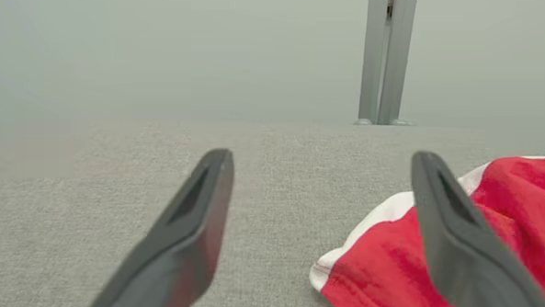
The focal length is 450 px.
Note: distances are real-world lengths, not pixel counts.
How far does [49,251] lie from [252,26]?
53.0 centimetres

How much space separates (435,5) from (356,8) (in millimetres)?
133

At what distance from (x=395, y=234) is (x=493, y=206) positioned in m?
0.072

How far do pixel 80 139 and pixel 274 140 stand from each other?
20.3cm

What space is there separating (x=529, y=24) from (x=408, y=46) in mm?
212

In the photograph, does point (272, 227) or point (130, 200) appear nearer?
point (272, 227)

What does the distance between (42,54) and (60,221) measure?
1.784 feet

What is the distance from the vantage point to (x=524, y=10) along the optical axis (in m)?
0.718

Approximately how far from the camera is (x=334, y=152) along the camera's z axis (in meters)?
0.436

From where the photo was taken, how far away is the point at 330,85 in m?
0.800

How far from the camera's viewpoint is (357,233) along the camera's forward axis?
281 mm

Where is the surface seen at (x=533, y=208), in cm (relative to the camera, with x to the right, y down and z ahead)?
(15.6, 3.3, 25.5)

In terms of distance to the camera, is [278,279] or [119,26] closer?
[278,279]

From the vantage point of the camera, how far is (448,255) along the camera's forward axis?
0.085 metres

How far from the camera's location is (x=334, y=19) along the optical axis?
74.4 cm

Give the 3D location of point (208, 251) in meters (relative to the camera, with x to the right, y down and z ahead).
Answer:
(-0.012, 0.019, 0.087)

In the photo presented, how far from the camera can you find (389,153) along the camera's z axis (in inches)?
17.18

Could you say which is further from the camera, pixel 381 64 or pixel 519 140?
pixel 381 64

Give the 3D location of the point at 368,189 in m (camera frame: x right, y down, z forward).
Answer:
(0.081, 0.030, 0.373)

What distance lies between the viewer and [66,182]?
40.3 centimetres

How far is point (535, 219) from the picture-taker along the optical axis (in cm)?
25.1

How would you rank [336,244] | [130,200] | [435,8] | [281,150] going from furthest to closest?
[435,8]
[281,150]
[130,200]
[336,244]

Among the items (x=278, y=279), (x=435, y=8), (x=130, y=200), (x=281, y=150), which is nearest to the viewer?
(x=278, y=279)
